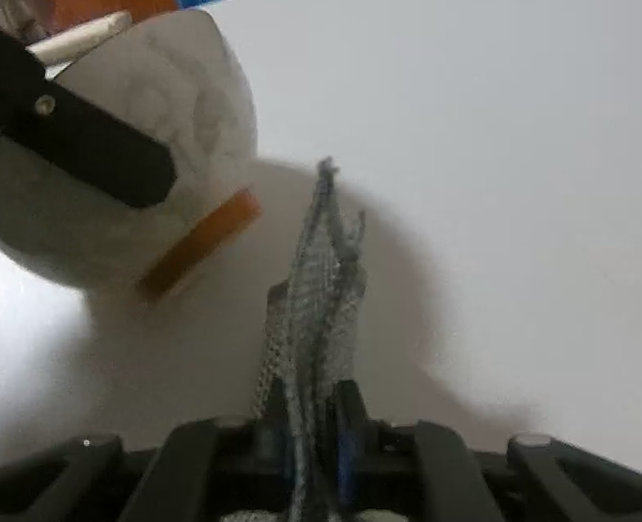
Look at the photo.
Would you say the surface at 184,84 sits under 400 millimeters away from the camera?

yes

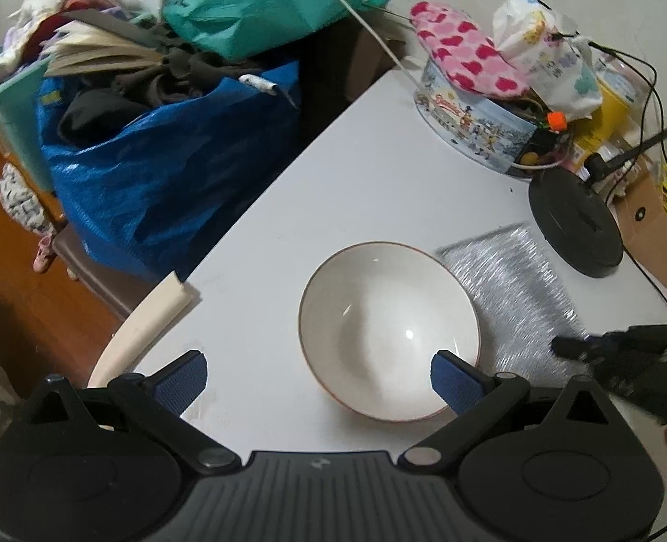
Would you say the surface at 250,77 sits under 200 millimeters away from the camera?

no

